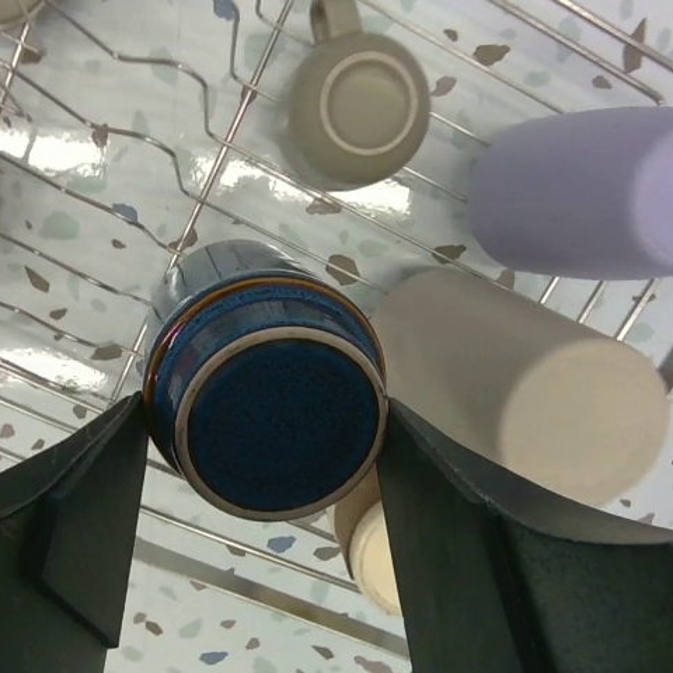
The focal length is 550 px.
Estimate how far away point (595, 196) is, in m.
0.197
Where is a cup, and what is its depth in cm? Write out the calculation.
Location: (358, 108)
Edge pixels: (291, 81), (428, 120)
Size in the image = √((428 − 291)² + (120 − 81)²) = 142 px
Actual size ≈ 5.9 cm
Depth = focal length × actual size ÷ size in the image = 550 × 5.9 ÷ 142 = 22.9 cm
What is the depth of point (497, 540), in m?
0.066
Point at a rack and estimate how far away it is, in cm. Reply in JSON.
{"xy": [11, 91], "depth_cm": 28.9}
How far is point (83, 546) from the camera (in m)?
0.098
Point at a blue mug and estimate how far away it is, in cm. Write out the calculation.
Location: (267, 403)
Edge pixels: (145, 380), (383, 380)
Size in the image = 383 − 145 = 238 px
Actual size ≈ 5.8 cm
Depth = focal length × actual size ÷ size in the image = 550 × 5.8 ÷ 238 = 13.4 cm
